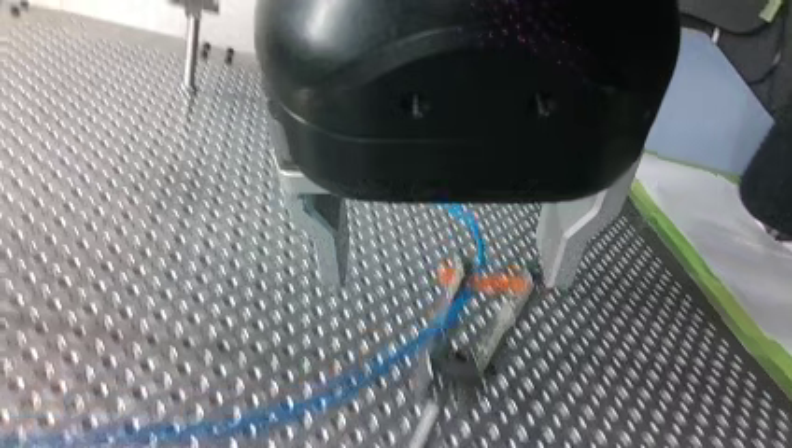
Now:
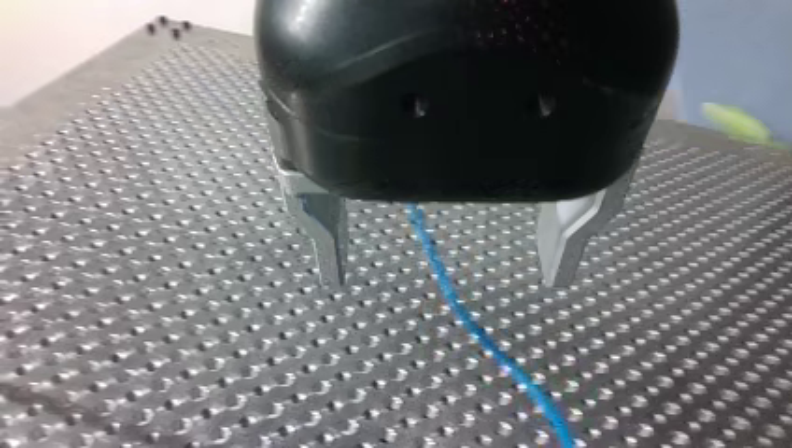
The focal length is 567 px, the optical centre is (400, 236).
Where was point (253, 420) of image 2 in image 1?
[200, 315]
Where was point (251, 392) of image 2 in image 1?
[192, 298]
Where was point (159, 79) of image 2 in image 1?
[13, 56]
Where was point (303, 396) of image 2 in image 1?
[235, 298]
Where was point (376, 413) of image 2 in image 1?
[294, 304]
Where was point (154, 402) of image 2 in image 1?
[112, 309]
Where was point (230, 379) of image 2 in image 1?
[172, 290]
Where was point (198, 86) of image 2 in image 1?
[56, 64]
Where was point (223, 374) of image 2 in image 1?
[164, 287]
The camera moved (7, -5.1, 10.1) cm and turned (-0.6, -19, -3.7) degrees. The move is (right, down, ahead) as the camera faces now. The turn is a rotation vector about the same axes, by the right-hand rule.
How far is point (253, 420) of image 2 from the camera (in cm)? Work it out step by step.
Same point in image 1: (200, 315)
Lens distortion: small
With the camera's turn undone = (200, 315) rotated by (0.6, 19, 3.7) degrees = (392, 298)
Disparity in x = 392 - 253 = 139 px
Pixels from centre = 392 - 400 = -8 px
Depth = (focal length · move right - pixels from centre · move ahead) / disparity = (567 · 7 - (-8) · 10.1) / 139 = (3969 - (-80.8)) / 139 = 4049.8 / 139 = 29.1 cm
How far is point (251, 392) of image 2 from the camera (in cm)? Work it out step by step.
Same point in image 1: (192, 298)
Lens distortion: small
With the camera's turn undone = (192, 298) rotated by (0.6, 19, 3.7) degrees = (386, 281)
Disparity in x = 386 - 251 = 135 px
Pixels from centre = 386 - 400 = -14 px
Depth = (focal length · move right - pixels from centre · move ahead) / disparity = (567 · 7 - (-14) · 10.1) / 135 = (3969 - (-141.4)) / 135 = 4110.4 / 135 = 30.4 cm
